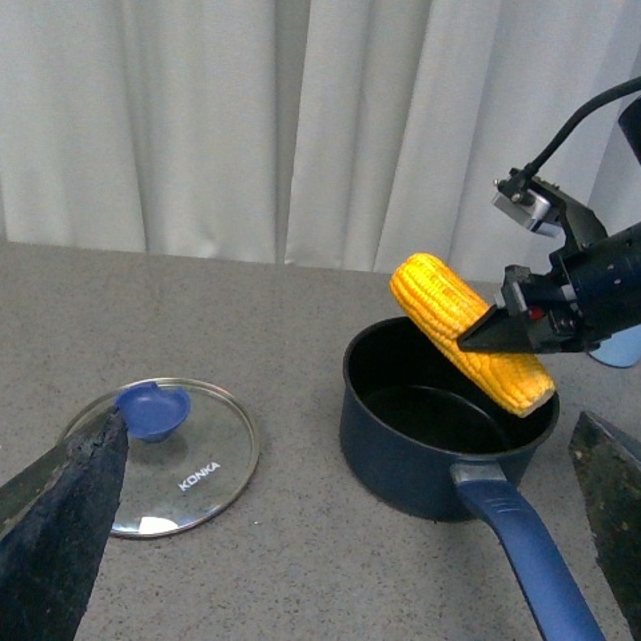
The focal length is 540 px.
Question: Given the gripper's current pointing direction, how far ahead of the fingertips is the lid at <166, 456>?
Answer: 0.255 m

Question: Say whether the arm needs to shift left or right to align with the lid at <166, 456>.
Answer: left

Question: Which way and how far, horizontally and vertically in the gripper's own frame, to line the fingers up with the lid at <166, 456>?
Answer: left: 0.119 m and down: 0.248 m

